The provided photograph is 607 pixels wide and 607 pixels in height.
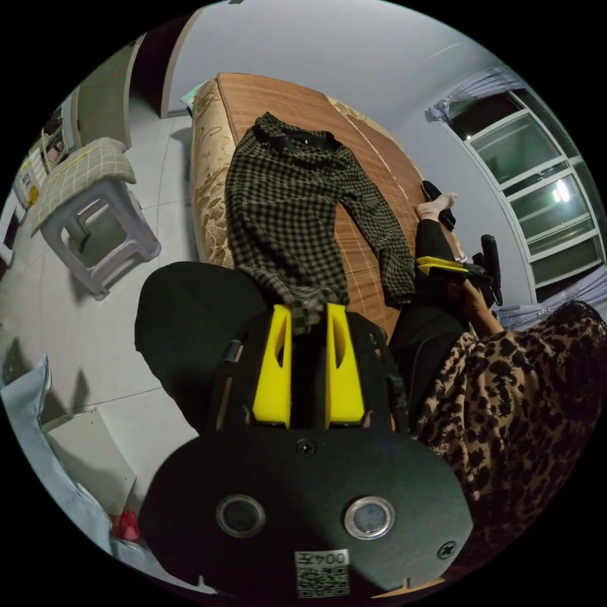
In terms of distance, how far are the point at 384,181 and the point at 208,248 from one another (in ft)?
3.025

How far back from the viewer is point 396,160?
101.3cm

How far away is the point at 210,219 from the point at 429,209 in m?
1.113

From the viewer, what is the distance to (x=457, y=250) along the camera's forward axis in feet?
3.952

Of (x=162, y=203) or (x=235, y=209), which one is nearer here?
(x=235, y=209)

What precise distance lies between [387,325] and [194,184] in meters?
0.749

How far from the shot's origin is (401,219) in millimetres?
722

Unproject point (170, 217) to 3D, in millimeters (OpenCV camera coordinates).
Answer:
(-854, -572, 829)

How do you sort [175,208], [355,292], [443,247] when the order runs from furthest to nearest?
[175,208], [443,247], [355,292]

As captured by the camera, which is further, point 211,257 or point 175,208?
point 175,208

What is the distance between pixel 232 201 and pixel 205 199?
0.128 meters

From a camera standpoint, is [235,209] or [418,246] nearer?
[235,209]

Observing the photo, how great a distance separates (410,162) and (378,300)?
5.931 feet

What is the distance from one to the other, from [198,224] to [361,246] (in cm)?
48.3

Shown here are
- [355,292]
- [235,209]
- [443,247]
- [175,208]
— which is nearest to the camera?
[235,209]

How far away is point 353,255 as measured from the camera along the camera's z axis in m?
0.492

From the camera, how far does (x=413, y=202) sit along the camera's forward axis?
88.8 cm

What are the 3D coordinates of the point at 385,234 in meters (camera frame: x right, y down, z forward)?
(0.278, -0.264, 0.565)

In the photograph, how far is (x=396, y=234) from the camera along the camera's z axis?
1.899 feet

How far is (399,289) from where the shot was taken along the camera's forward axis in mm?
525

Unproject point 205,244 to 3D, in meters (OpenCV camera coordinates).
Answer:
(-0.249, -0.158, 0.378)

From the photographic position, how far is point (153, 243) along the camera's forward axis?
2.316ft

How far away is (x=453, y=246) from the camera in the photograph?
1.158 metres
